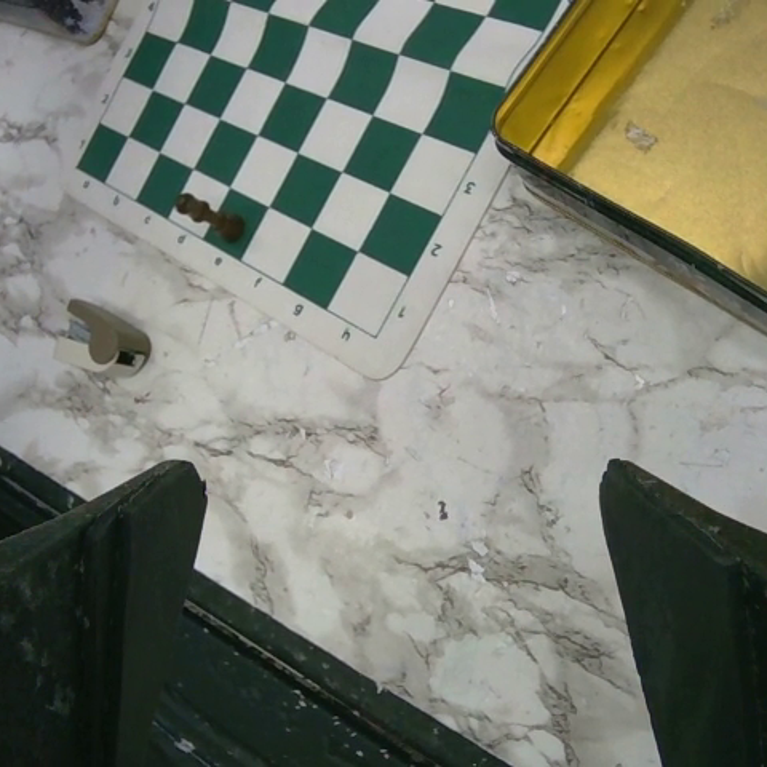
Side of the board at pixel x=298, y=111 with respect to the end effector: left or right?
Left.
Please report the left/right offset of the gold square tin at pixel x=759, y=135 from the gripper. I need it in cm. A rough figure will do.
Right by 16 cm.
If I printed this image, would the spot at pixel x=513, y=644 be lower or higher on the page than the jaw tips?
Lower.
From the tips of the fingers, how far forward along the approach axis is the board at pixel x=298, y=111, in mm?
322 mm.
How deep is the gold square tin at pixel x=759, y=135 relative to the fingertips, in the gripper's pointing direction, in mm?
201 mm.
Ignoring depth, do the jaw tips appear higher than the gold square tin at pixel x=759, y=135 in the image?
No.
